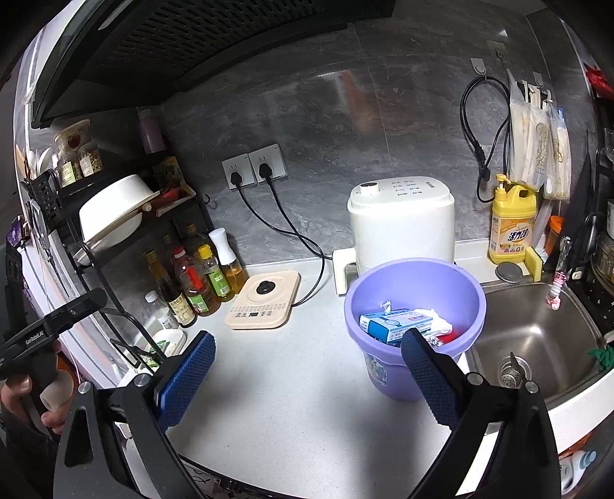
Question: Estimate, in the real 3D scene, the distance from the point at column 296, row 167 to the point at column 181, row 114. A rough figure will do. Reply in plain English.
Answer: The estimated distance from the point at column 181, row 114 to the point at column 296, row 167 is 40 cm.

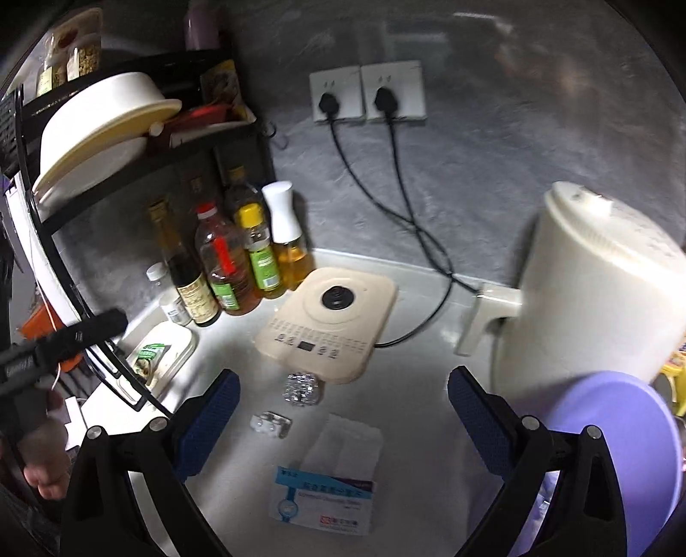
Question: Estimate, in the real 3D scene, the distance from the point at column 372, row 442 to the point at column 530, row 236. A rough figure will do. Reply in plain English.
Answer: The estimated distance from the point at column 530, row 236 to the point at column 372, row 442 is 36 cm.

